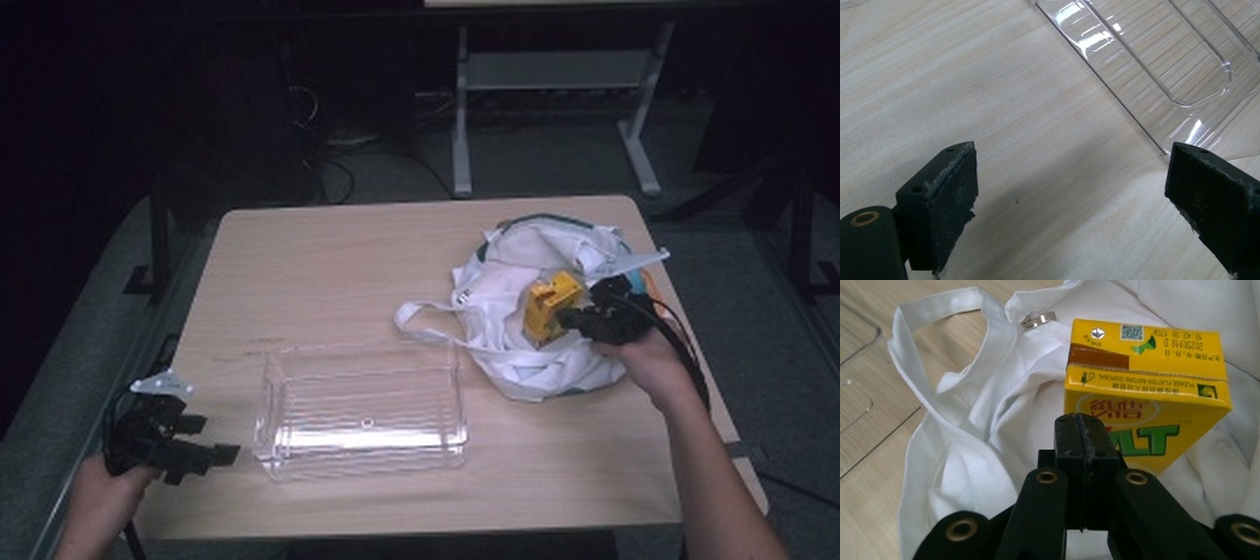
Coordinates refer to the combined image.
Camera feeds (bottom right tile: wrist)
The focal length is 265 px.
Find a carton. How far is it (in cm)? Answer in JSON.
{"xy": [1145, 391], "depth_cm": 10.1}
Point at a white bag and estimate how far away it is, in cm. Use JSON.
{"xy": [993, 427], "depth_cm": 18.5}
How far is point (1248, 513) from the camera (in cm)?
12.7
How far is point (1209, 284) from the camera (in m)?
0.181
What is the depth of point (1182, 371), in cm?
10.4
